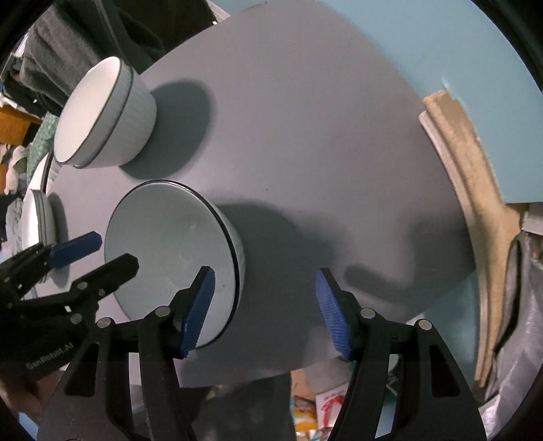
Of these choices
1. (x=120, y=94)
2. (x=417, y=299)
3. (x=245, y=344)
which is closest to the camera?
(x=120, y=94)

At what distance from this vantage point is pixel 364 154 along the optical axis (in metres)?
0.140

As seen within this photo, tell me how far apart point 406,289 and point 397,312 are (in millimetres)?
21

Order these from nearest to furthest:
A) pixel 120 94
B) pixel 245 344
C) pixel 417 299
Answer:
pixel 120 94 → pixel 417 299 → pixel 245 344

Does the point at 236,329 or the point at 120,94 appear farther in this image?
the point at 236,329

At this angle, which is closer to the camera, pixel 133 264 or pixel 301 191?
pixel 133 264

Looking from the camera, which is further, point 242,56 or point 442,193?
point 242,56

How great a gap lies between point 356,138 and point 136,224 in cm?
18.0

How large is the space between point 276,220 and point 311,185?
0.120 ft

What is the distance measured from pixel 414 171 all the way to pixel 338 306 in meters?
0.126

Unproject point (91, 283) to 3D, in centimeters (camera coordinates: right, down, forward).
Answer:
(-9.2, 3.4, 8.0)

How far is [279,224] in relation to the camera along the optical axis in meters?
0.155

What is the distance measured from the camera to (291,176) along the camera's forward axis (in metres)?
0.152

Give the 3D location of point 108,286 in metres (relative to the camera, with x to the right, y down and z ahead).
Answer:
(-0.088, 0.038, 0.090)

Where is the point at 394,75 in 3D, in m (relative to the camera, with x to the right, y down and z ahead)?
(0.121, -0.134, 0.129)

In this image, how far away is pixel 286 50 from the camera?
153mm

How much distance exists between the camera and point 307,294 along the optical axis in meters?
0.151

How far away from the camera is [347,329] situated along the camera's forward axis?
66 mm

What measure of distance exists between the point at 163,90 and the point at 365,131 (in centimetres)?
21.0

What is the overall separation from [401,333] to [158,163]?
0.726ft

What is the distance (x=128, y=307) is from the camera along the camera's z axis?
4.48 inches

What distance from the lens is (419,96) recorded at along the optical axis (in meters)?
0.123

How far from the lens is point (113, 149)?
0.136 metres
